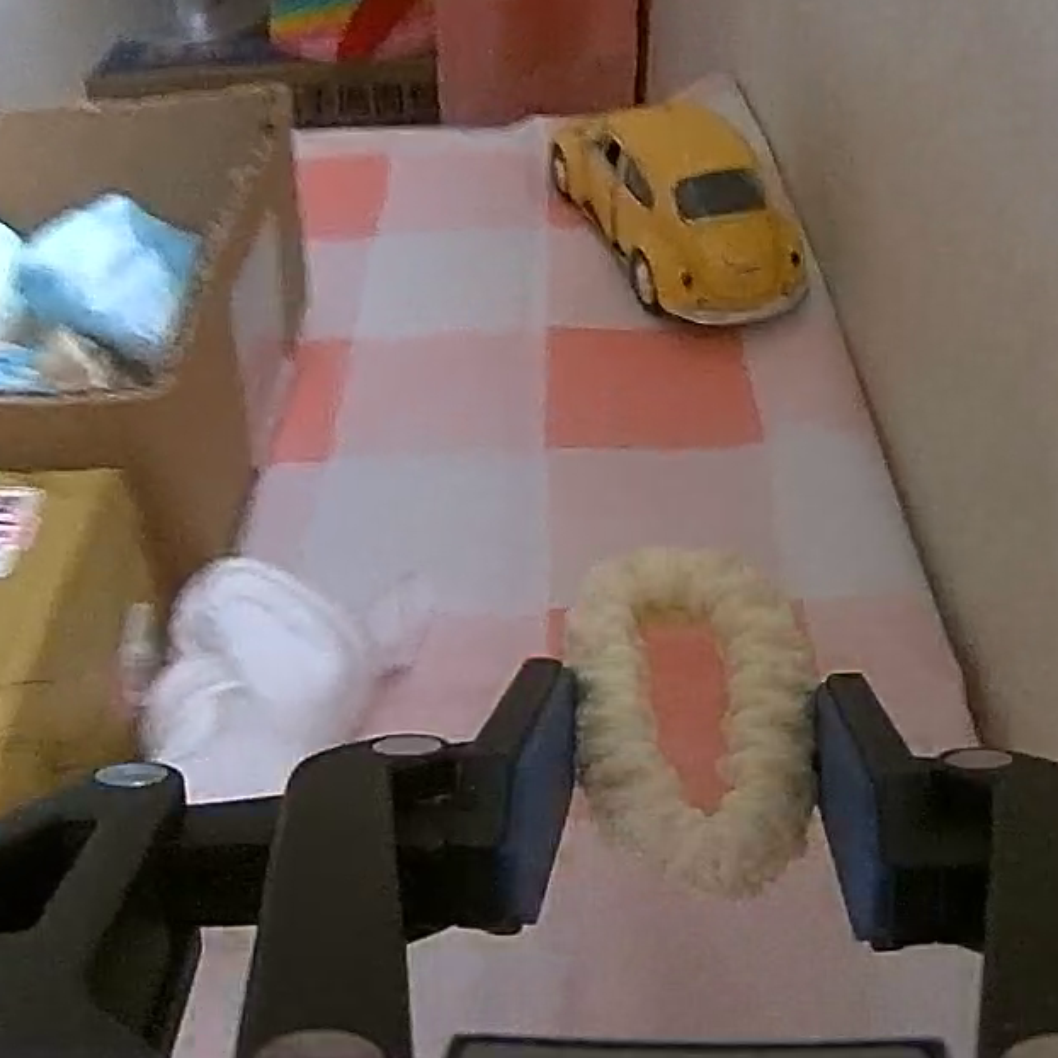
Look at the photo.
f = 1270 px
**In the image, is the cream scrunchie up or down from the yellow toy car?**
down

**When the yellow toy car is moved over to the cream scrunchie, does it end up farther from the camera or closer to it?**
closer

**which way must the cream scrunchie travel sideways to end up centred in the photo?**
left

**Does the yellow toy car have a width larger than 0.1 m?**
no

